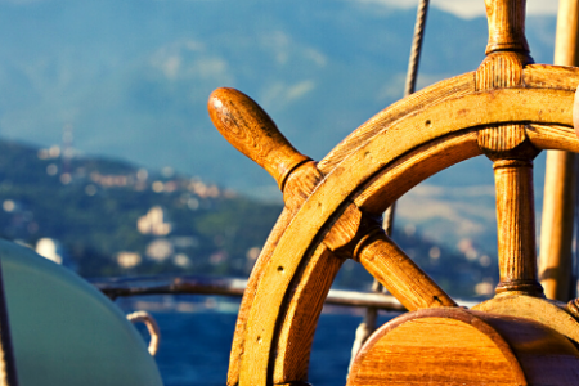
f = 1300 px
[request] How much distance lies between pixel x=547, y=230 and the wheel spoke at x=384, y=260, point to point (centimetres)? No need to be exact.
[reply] 95
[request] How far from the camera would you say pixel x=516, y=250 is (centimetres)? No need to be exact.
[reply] 179
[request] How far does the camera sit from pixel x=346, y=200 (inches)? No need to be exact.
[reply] 71
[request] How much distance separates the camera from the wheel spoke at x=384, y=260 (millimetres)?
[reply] 1836
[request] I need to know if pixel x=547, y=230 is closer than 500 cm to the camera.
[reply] yes
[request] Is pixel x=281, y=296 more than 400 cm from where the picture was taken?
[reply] no
